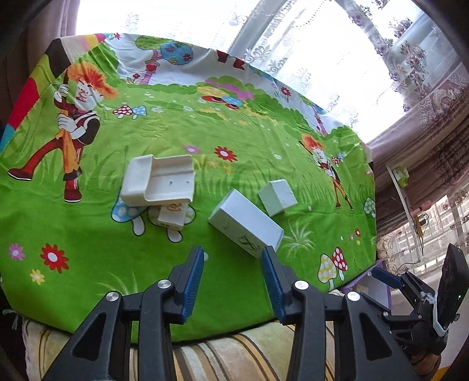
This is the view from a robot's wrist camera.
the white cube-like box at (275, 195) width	2.0 inches.
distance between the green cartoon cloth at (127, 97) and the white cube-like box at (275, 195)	12.7 inches.
